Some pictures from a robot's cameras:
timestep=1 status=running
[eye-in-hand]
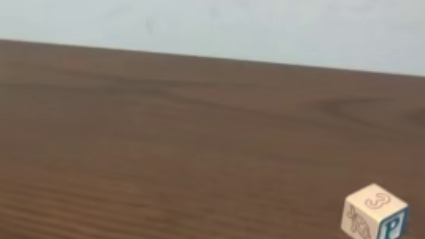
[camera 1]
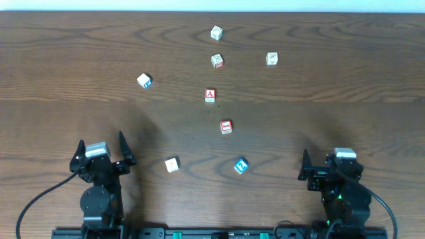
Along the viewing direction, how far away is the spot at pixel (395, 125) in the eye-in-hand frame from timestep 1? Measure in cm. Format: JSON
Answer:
{"result_cm": 50.0}
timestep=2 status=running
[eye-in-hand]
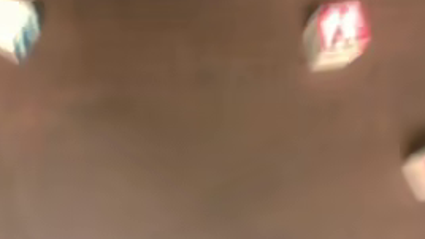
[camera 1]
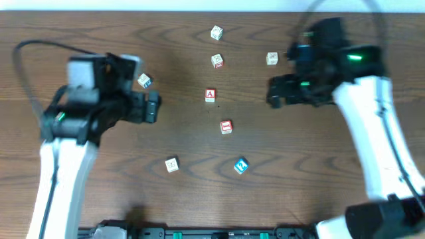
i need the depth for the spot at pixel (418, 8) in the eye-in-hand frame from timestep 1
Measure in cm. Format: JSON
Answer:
{"result_cm": 58.9}
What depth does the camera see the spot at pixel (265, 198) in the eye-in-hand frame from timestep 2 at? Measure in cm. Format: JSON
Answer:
{"result_cm": 34.4}
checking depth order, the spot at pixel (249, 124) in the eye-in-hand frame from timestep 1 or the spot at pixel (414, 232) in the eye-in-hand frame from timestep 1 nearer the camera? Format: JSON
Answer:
{"result": "spot at pixel (414, 232) in the eye-in-hand frame from timestep 1"}
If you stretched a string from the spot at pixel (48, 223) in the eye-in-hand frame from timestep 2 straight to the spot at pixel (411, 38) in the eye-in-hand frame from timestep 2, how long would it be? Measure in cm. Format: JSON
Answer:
{"result_cm": 28.6}
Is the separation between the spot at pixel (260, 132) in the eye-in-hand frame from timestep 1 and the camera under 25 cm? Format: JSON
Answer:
{"result": false}
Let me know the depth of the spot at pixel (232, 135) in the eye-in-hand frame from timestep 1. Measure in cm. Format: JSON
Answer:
{"result_cm": 49.0}
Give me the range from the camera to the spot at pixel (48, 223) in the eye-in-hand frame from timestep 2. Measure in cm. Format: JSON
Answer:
{"result_cm": 31.8}
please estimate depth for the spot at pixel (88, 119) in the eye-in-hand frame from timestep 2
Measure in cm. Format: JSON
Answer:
{"result_cm": 33.4}
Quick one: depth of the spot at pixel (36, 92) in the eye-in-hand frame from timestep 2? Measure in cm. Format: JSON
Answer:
{"result_cm": 33.2}
